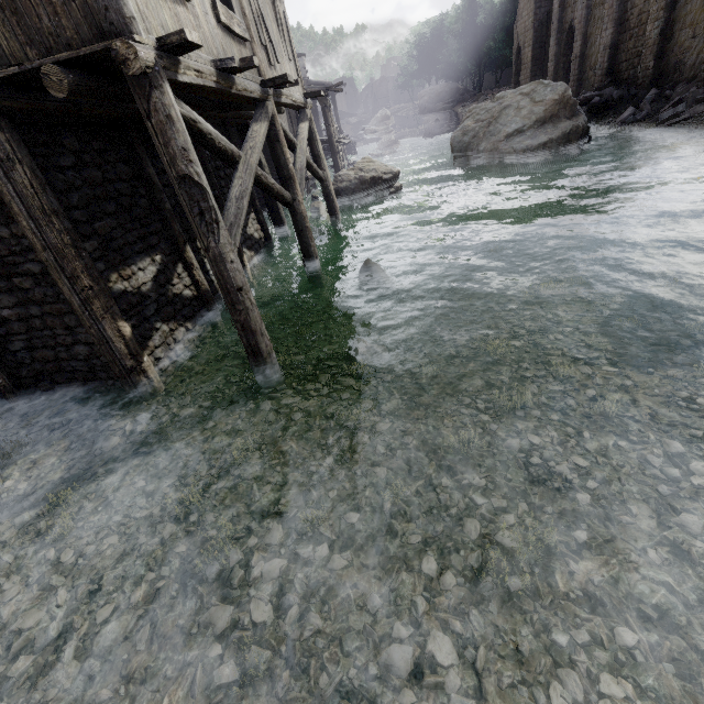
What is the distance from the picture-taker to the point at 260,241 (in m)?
11.8

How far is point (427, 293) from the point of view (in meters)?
8.39

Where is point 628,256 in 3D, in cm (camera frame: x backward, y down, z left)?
(-795, -215, -625)

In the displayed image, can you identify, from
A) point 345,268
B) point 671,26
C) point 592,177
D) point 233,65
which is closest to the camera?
point 233,65

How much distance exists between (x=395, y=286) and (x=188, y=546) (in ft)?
22.9

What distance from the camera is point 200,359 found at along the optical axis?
730cm

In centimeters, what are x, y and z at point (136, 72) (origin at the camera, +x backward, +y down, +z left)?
(-392, -312, 240)

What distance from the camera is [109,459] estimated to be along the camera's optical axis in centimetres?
516

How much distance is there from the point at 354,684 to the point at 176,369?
6009mm

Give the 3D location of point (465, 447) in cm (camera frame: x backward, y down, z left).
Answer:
(-441, 119, -143)

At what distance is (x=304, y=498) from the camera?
4.15 m

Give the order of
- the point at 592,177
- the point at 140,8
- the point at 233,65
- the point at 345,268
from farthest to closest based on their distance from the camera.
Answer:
the point at 592,177 → the point at 345,268 → the point at 233,65 → the point at 140,8

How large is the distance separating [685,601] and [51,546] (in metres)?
6.25

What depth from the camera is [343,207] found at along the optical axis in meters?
16.9

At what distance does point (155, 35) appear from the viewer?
170 inches

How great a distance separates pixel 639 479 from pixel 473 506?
1.74m

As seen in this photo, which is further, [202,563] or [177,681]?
[202,563]

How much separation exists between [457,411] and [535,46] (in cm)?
4409

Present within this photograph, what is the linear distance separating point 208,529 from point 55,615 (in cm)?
149

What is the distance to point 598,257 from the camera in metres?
8.18

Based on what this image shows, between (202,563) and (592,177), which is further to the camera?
(592,177)

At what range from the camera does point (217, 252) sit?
5.02 metres

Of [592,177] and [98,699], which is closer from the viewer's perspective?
[98,699]
